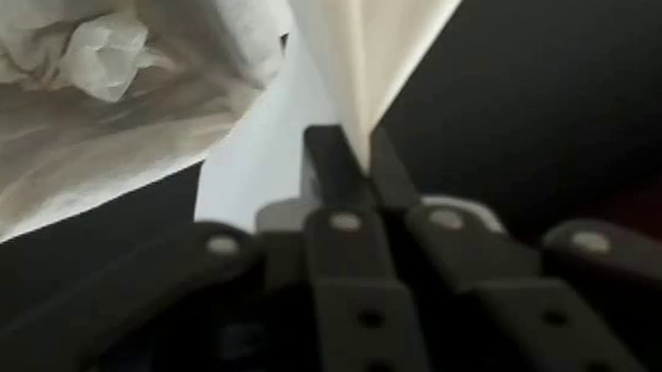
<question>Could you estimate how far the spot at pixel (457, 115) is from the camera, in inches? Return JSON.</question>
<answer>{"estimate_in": 29.2}</answer>
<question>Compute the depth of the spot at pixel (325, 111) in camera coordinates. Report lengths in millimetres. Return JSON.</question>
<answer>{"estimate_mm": 169}</answer>
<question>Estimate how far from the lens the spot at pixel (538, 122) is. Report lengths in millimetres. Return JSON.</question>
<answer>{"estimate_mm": 761}</answer>
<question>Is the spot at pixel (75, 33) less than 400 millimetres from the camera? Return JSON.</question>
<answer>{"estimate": true}</answer>
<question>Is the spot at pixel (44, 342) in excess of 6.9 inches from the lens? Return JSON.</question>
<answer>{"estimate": false}</answer>
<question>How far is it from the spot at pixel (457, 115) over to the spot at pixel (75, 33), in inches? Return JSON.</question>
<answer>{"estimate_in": 18.1}</answer>
